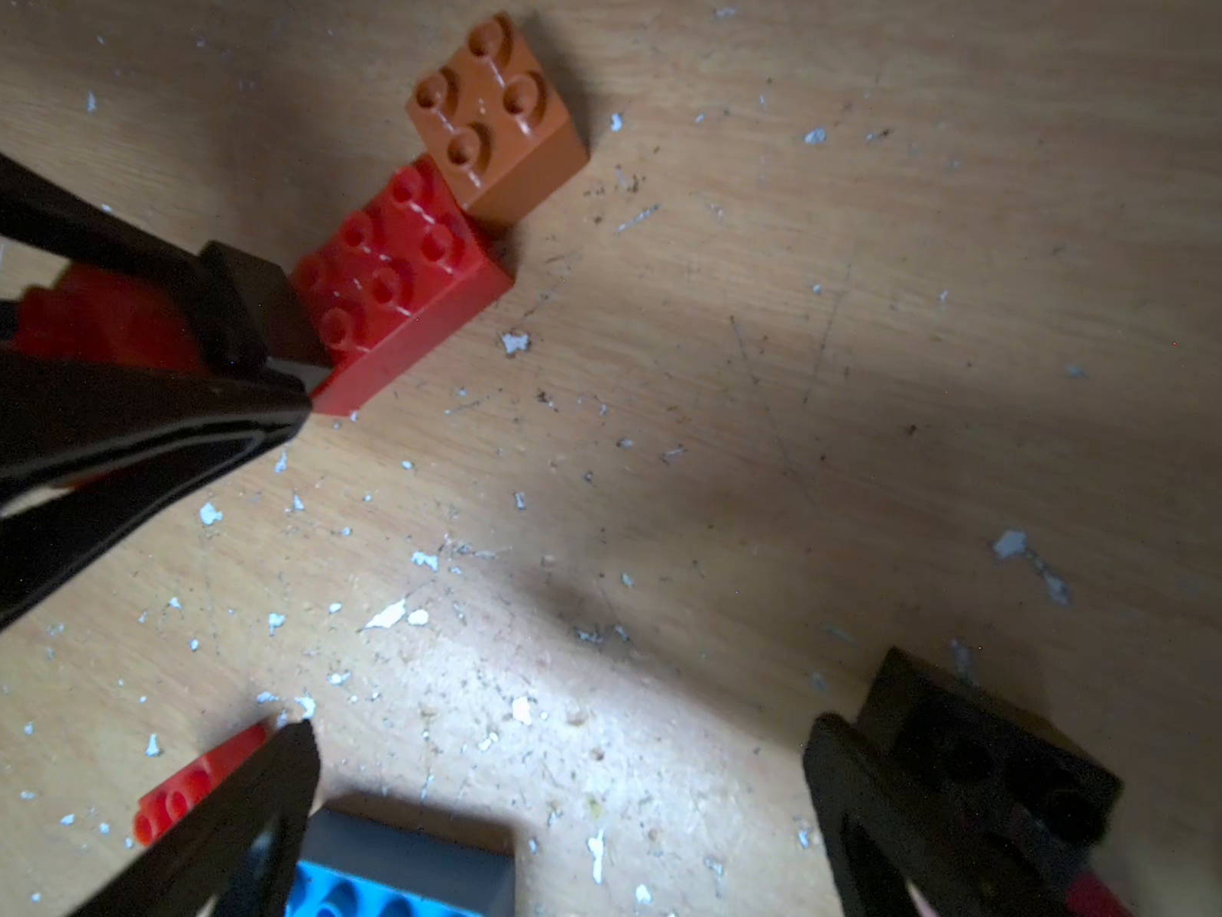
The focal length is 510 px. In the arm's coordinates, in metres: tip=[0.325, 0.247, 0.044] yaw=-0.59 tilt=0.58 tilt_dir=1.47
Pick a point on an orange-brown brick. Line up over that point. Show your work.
Orange-brown brick: pixel (486, 109)
Going straight down, the gripper lands at: (593, 674)
Error right in the image ≈ -0.021 m
Error up in the image ≈ 0.127 m
Image right, in the arm's axes = (cos(yaw), sin(yaw)) = (cos(-0.59), sin(-0.59)) = (0.831, -0.556)
Image up, in the arm's axes = (-sin(yaw), cos(yaw)) = (0.556, 0.831)
Move = error right × image right + error up × image up = -0.021 × (0.831, -0.556) + 0.127 × (0.556, 0.831) = (0.053, 0.117) m
New position = tip + move = (0.325, 0.247) + (0.053, 0.117) = (0.378, 0.364) m
Length of the move = √(0.053² + 0.117²) = 0.128 m
Lined up already (within 0.02 m)? 0.128 ≥ 0.02, so no
